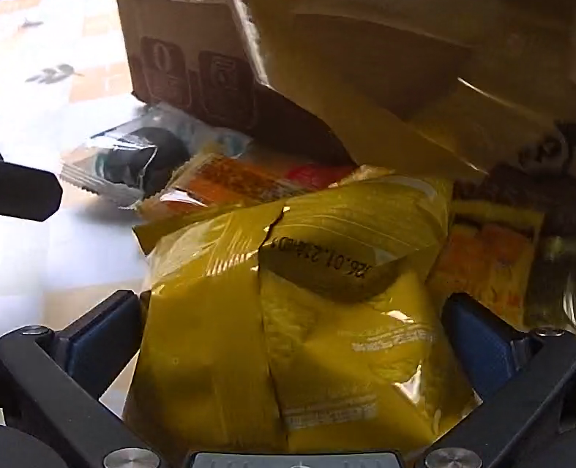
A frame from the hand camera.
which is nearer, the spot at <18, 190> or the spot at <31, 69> The spot at <18, 190>
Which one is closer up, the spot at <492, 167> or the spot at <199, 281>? The spot at <199, 281>
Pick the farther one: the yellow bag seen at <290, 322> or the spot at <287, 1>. The spot at <287, 1>
